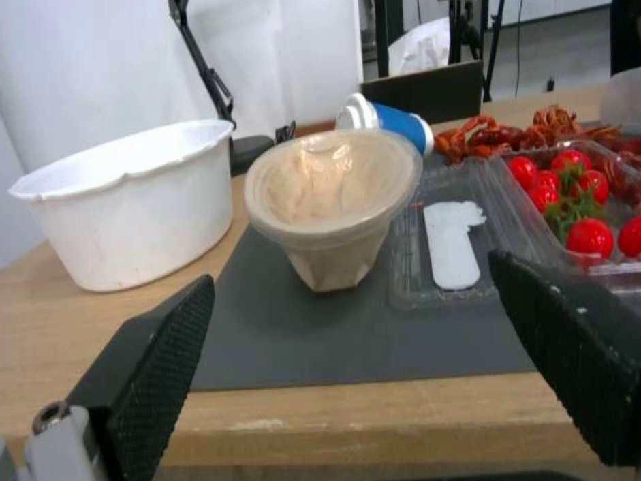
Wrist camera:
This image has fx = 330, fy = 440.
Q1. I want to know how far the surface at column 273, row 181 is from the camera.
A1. 320 mm

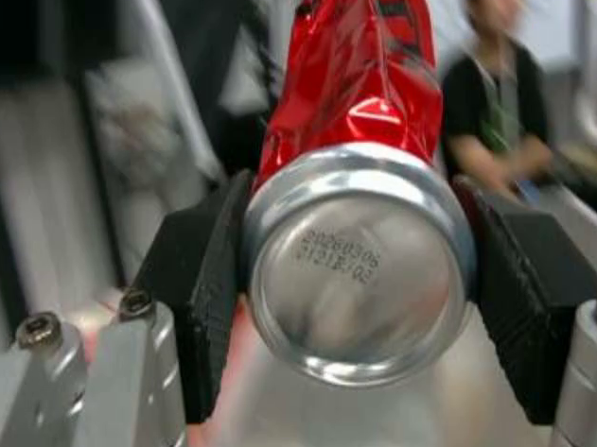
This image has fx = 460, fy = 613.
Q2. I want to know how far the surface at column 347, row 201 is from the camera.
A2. 105 mm

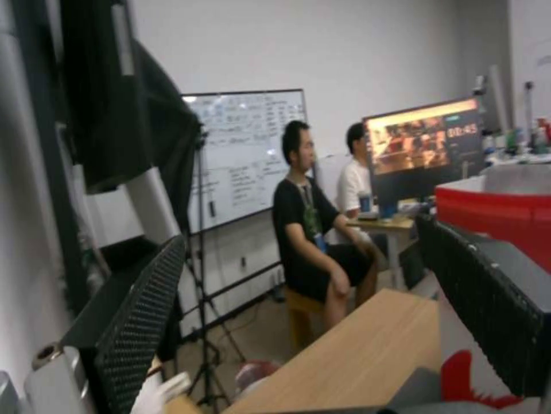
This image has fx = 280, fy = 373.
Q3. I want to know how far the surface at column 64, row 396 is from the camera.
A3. 63 mm

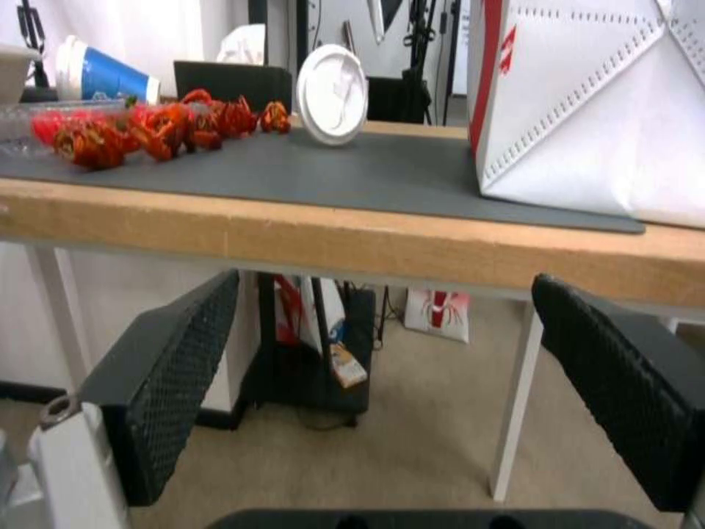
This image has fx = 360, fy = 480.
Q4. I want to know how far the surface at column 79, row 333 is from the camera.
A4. 1092 mm

